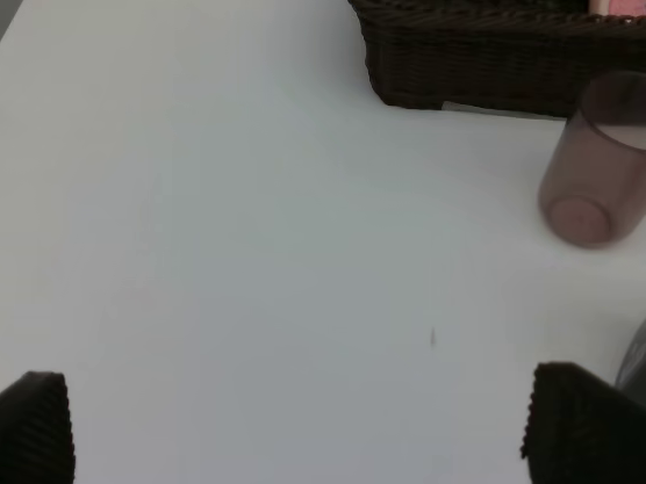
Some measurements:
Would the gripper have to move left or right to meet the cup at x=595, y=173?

Right

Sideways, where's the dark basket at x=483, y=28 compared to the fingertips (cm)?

Right: 12.8 cm

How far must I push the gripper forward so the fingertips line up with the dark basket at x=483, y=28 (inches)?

Around 14.1 in

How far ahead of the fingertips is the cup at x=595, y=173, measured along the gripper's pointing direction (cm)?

Around 28.3 cm

